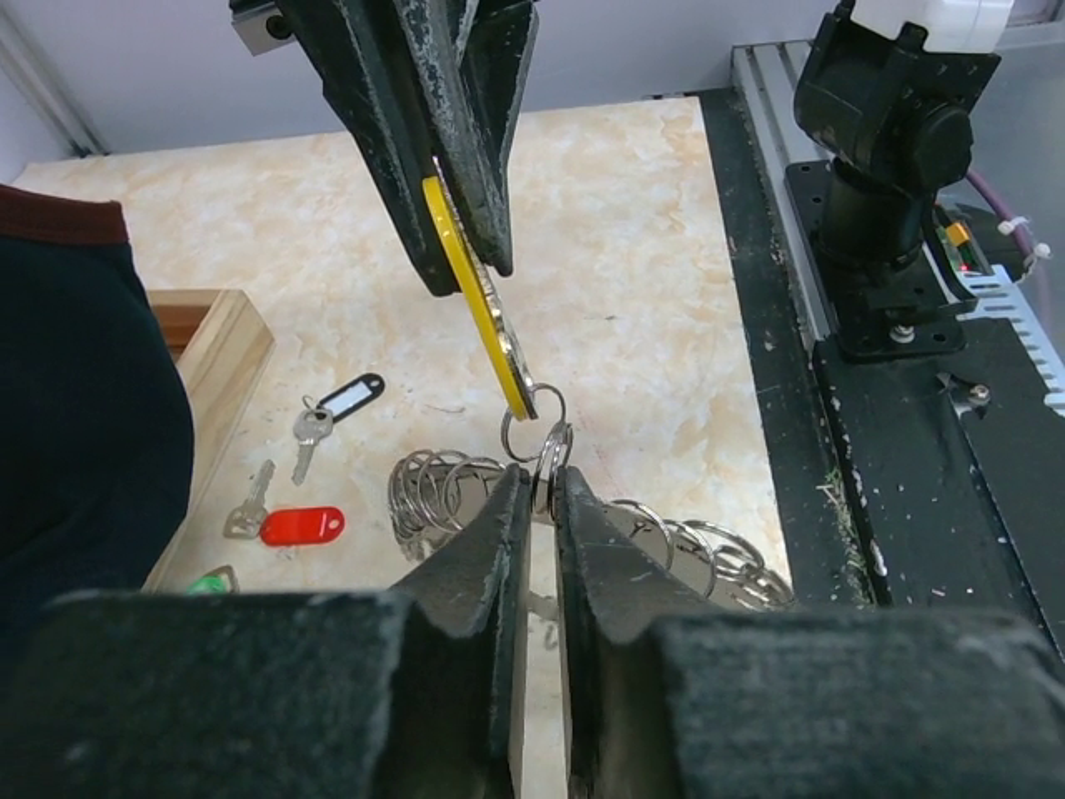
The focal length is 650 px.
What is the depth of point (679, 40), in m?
0.637
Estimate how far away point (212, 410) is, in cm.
39.8
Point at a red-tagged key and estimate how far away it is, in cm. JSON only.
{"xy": [297, 525], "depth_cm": 36.5}
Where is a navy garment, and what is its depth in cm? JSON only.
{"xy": [94, 403], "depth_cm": 27.4}
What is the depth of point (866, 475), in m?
0.341
